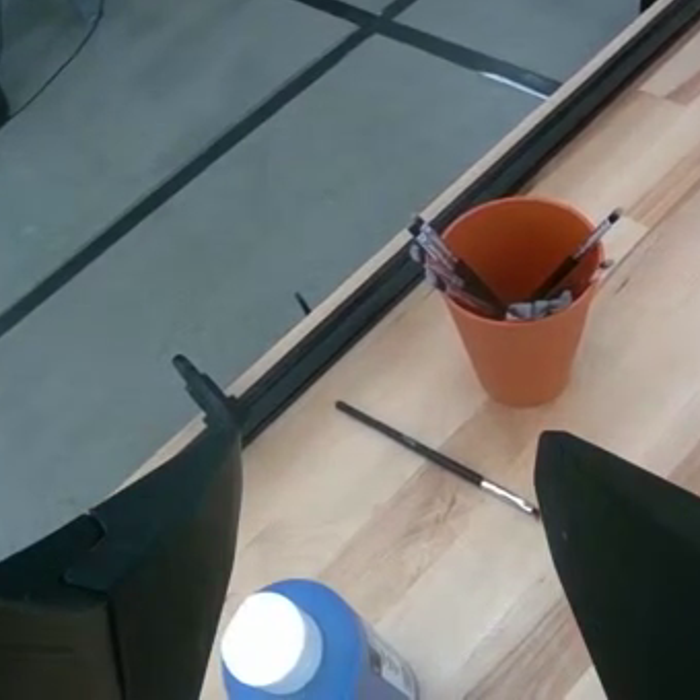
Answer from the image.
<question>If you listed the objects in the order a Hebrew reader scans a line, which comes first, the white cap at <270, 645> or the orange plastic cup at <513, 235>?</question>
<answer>The orange plastic cup</answer>
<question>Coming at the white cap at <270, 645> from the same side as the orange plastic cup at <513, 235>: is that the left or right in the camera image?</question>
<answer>Right</answer>
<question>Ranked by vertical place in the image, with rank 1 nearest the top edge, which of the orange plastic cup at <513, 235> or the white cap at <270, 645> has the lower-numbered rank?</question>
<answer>The orange plastic cup</answer>
